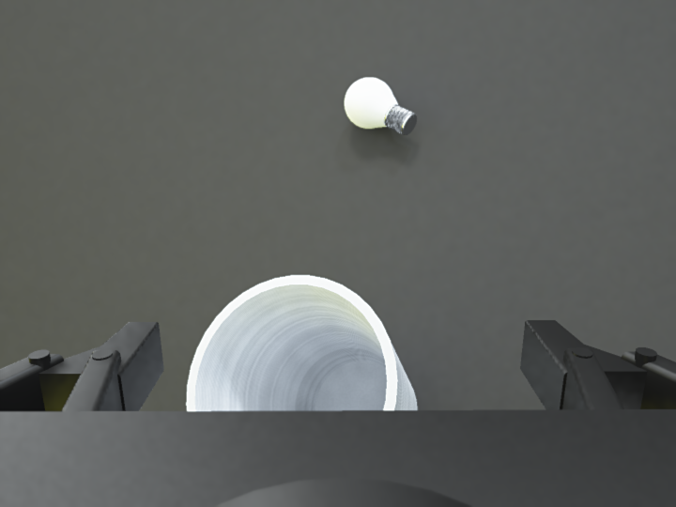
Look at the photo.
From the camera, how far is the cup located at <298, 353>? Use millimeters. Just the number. 222
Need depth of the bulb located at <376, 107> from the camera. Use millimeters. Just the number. 272
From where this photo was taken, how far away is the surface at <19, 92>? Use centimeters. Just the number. 40.3
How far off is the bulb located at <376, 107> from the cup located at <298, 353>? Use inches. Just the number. 5.0
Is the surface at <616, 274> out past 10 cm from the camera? yes
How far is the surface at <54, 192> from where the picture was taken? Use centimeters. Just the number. 35.3
